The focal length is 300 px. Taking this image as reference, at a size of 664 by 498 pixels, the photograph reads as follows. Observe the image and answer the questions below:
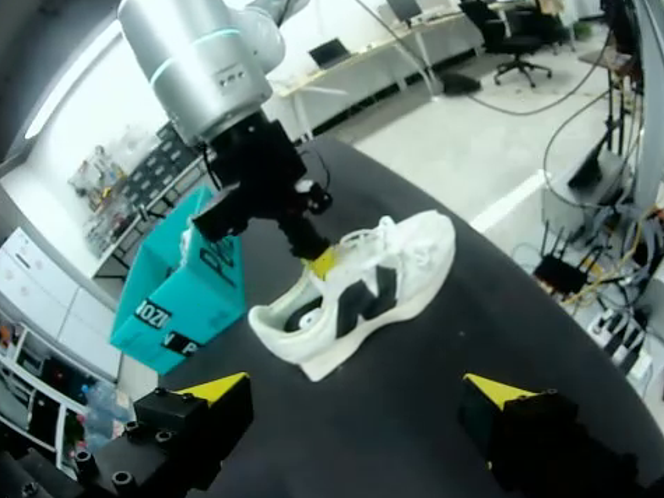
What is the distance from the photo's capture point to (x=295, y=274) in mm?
540

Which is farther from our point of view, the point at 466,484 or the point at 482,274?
the point at 482,274

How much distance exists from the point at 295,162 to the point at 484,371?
0.947 ft

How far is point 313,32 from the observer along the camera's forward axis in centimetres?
252.3

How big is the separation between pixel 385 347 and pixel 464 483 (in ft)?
0.640

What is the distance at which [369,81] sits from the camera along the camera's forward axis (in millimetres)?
3070

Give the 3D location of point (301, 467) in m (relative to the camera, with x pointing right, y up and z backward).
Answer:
(-0.044, -0.267, -0.290)

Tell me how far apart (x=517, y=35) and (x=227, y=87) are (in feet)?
11.094

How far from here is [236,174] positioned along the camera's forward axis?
24.3 cm

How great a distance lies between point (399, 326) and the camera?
0.363 metres

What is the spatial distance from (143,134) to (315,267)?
3026mm

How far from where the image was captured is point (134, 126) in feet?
7.815

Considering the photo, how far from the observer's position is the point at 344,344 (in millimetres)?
362

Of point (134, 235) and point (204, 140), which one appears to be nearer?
point (204, 140)

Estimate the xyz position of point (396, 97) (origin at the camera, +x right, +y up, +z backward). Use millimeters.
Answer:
(726, 1817, -3127)

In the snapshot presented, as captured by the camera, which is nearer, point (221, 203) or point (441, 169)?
point (221, 203)

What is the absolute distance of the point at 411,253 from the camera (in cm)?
32.8

